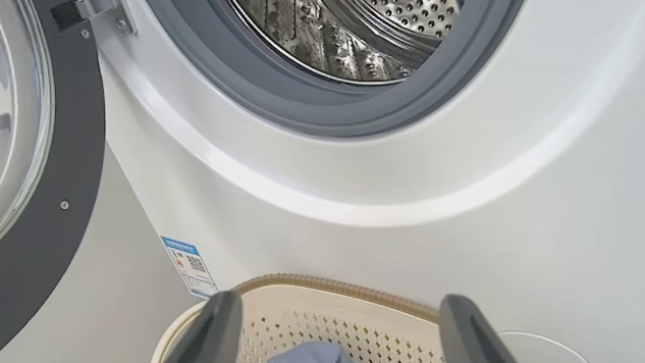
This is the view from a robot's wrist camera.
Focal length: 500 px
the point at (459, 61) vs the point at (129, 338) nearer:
The point at (459, 61)
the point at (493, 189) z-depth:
0.346m
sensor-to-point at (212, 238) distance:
0.573m
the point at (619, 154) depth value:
0.283m
